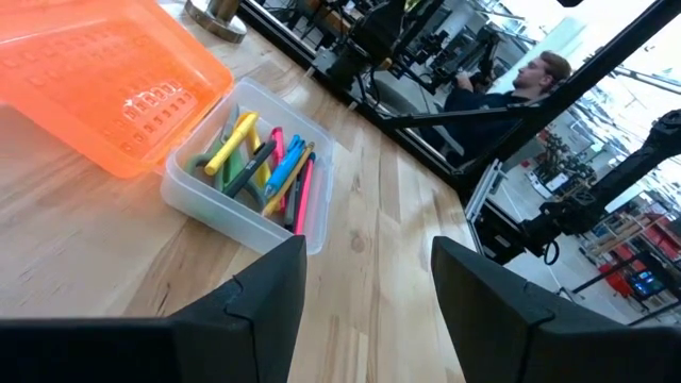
**Question:** If this photo were flipped vertically, would the blue pen at (296, 147) appear on the left or right side of the gripper?
Options: left | right
**Answer:** left

**Question:** If someone who confuses left with right were asked to point at the object on the right here, which would they point at, the blue pen at (296, 147) or the lid at (112, 78)?
Options: the blue pen | the lid
**Answer:** the lid

**Question:** Would a rightward sideways sweep of the gripper, in the camera's view, be the direction that could clip the black pen at (266, 148)?
Options: no | yes
**Answer:** no

**Question:** A tight bounding box around the lid at (112, 78) must grow to also include the black pen at (266, 148). Which side edge has to be pushed outward, the right or left one?
Options: left | right
**Answer:** right

**Question:** Sweeping upward from the bottom border of the picture, would the blue pen at (296, 147) be reached after the lid at (112, 78)?
Options: no | yes
**Answer:** no

